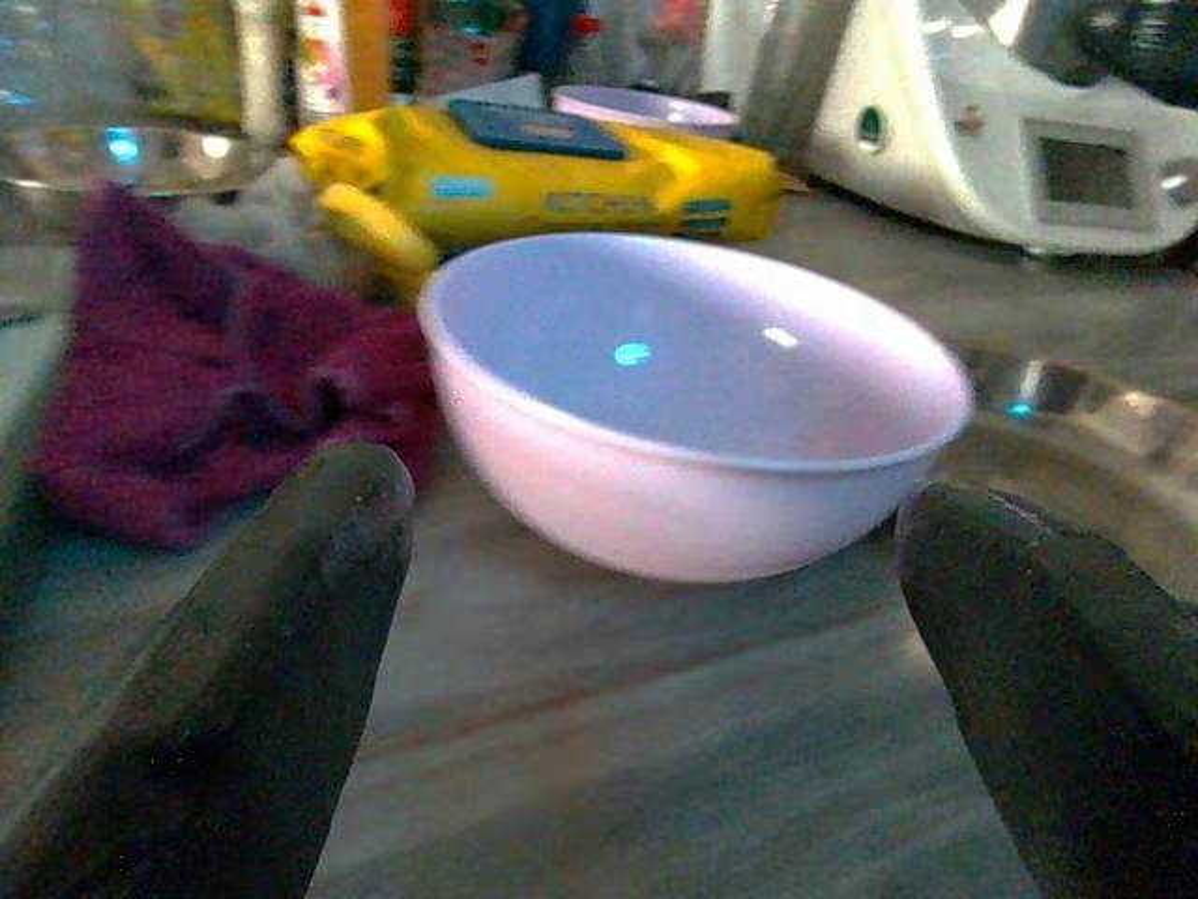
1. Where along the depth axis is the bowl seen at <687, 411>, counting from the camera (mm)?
253
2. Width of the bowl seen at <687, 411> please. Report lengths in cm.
11.5
